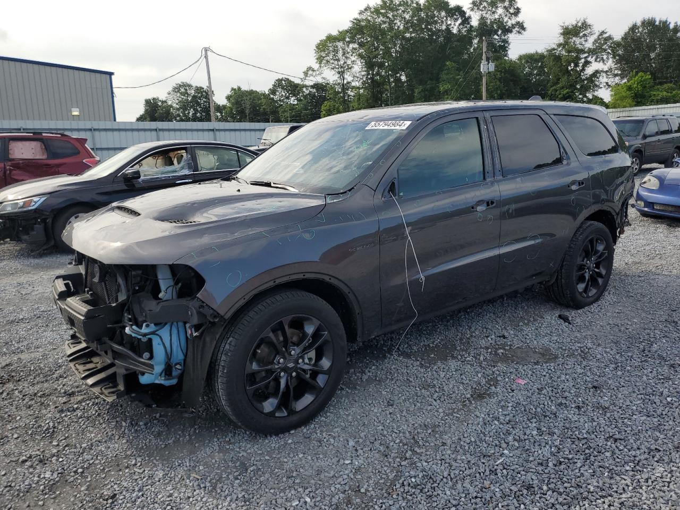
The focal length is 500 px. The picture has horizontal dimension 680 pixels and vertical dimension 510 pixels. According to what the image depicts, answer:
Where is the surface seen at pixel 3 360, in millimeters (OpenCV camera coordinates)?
(-2581, 809, 3822)

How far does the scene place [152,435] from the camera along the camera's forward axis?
2.89 metres

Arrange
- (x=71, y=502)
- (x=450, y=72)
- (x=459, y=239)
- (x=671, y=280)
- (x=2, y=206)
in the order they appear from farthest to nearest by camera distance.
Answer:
(x=450, y=72) → (x=2, y=206) → (x=671, y=280) → (x=459, y=239) → (x=71, y=502)

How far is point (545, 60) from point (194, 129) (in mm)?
51733

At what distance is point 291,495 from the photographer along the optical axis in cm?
239

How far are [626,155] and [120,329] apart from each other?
483cm

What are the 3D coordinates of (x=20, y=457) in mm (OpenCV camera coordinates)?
(-1713, 1084, 2672)

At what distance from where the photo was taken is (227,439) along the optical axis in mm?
2842

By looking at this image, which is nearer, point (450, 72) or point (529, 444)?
point (529, 444)

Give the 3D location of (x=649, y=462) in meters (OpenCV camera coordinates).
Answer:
(1.58, 1.06, 2.55)

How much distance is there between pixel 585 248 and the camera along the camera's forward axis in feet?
15.0

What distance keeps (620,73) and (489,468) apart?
78868 millimetres

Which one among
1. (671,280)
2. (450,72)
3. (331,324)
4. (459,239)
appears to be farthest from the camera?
(450,72)

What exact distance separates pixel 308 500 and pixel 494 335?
2.37 meters

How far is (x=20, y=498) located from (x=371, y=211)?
7.72 ft

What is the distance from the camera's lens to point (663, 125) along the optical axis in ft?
46.6

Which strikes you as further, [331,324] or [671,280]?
[671,280]

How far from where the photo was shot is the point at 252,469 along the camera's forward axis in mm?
2574

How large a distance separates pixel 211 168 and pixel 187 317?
5716 mm

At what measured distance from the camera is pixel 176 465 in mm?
2619

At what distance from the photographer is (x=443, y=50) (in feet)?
194

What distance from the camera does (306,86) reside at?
227 feet
